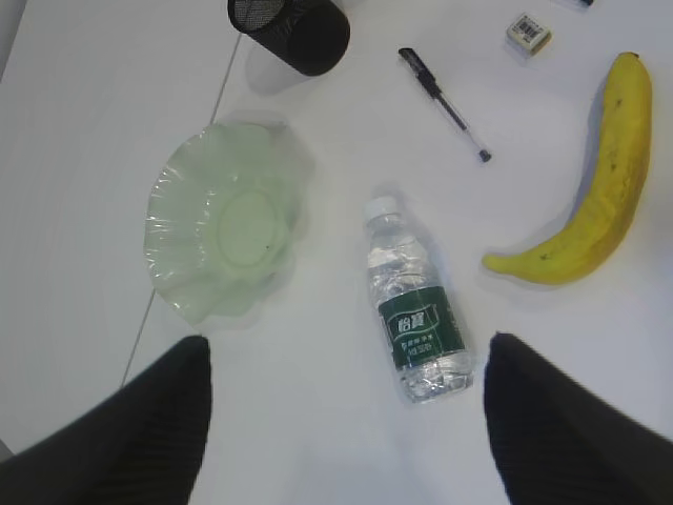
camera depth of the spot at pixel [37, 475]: 6.7 cm
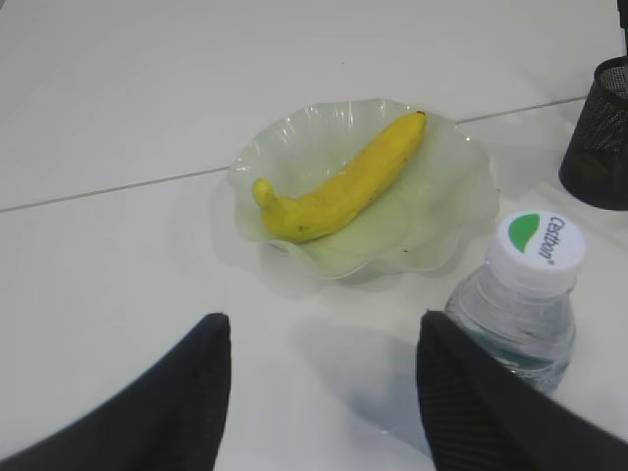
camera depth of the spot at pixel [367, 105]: 46.5 cm
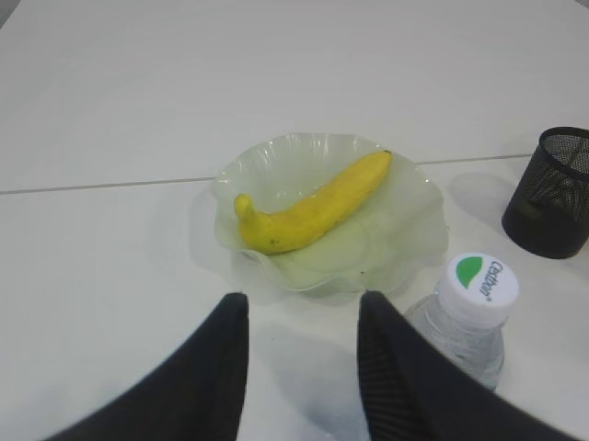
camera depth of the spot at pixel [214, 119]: 61.2 cm
